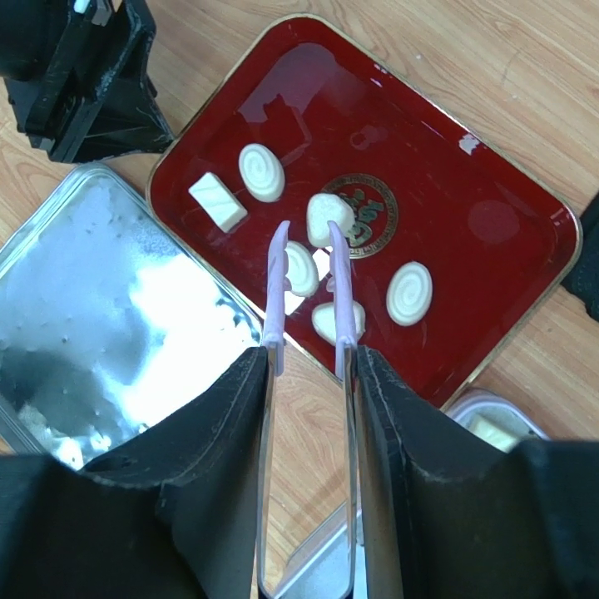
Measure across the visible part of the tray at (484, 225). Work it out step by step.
Actual size ≈ 24.4 cm
Edge pixels: (208, 100), (509, 334)
Size in pixels = √((509 − 208)² + (334 − 100)²) = 381 px
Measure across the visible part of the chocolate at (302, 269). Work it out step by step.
Actual size ≈ 3.4 cm
Edge pixels: (301, 244), (304, 297)
Size in pixels = √((304 − 301)² + (297 − 244)²) = 53 px
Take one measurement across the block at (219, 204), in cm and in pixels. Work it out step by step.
Actual size ≈ 3.8 cm
Edge pixels: (198, 179), (237, 224)
Size in pixels = √((237 − 198)² + (224 − 179)²) = 60 px
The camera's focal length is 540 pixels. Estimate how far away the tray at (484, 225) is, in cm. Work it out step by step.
Depth = focal length × actual size / size in pixels = 540 × 24.4 / 381 = 34.6 cm
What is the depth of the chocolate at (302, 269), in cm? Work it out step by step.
Depth = focal length × actual size / size in pixels = 540 × 3.4 / 53 = 34.6 cm
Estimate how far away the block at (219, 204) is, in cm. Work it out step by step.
Depth = focal length × actual size / size in pixels = 540 × 3.8 / 60 = 34.2 cm
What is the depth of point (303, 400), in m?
0.345
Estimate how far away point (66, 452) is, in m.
0.369
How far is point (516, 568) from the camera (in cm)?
3.6
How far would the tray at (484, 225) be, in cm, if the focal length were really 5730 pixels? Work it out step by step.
Depth = focal length × actual size / size in pixels = 5730 × 24.4 / 381 = 367.0 cm
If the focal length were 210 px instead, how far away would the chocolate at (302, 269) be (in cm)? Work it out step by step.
Depth = focal length × actual size / size in pixels = 210 × 3.4 / 53 = 13.5 cm
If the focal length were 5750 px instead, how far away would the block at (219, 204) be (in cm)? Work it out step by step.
Depth = focal length × actual size / size in pixels = 5750 × 3.8 / 60 = 364.2 cm
